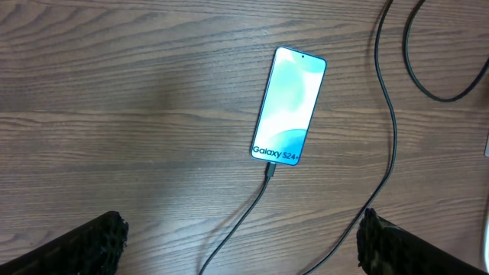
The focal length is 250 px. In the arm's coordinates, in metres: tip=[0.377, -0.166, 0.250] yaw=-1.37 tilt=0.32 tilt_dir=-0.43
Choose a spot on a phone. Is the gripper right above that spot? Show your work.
Phone: at (298, 72)
Spot straight below the gripper: (208, 126)
Error right in the image ≈ 0.122 m
Error up in the image ≈ 0.074 m
Image right, in the arm's axes = (cos(yaw), sin(yaw)) = (cos(-1.37), sin(-1.37)) = (0.199, -0.980)
Image up, in the arm's axes = (-sin(yaw), cos(yaw)) = (0.980, 0.199)
Move = error right · image right + error up · image up = 0.122 · (0.199, -0.980) + 0.074 · (0.980, 0.199) = (0.097, -0.105) m
New position = tip + move = (0.377, -0.166) + (0.097, -0.105) = (0.474, -0.271) m
Length of the move = √(0.097² + (-0.105)²) = 0.143 m
Lined up (within 0.02 m)? 0.143 ≥ 0.02, so no
